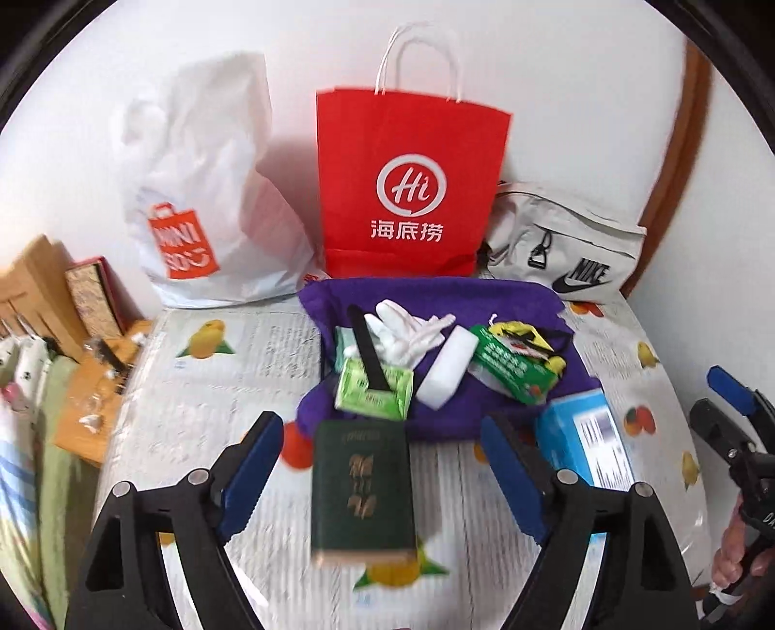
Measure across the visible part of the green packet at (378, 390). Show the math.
True size ≈ 7.2 cm
Opposite edges: (339, 382), (410, 397)
Apparent size = √((410 - 339)² + (397 - 382)²) = 73 px
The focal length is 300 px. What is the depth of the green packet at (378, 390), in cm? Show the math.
Depth = focal length × true size / apparent size = 300 × 7.2 / 73 = 29.6 cm
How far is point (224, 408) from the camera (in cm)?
29.5
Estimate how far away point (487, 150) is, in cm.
29.2
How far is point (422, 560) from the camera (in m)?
0.215
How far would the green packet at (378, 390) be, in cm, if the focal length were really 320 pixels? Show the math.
Depth = focal length × true size / apparent size = 320 × 7.2 / 73 = 31.6 cm
